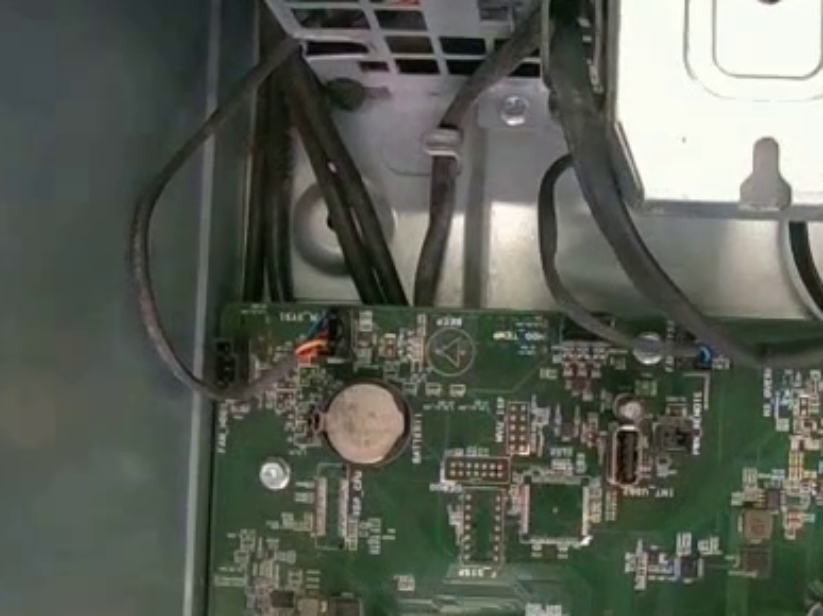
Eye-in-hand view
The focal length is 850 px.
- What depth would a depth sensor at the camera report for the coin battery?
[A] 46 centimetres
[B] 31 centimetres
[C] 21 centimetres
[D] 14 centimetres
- C
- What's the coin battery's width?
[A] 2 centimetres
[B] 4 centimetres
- A
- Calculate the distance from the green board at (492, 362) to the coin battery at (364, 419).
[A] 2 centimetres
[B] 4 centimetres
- B
